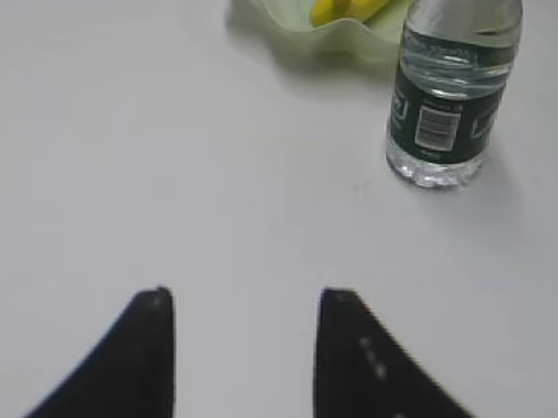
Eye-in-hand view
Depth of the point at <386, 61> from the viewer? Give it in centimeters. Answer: Around 50.4 cm
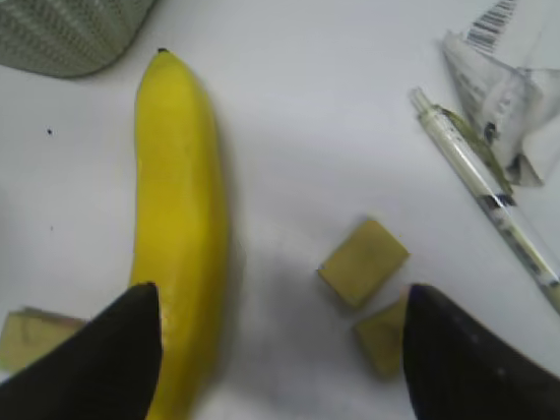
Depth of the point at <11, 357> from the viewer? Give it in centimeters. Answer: Around 19.9 cm
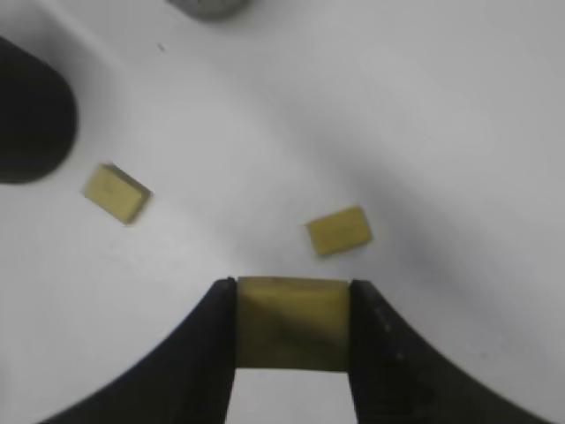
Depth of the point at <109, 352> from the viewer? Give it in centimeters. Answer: Around 25.9 cm
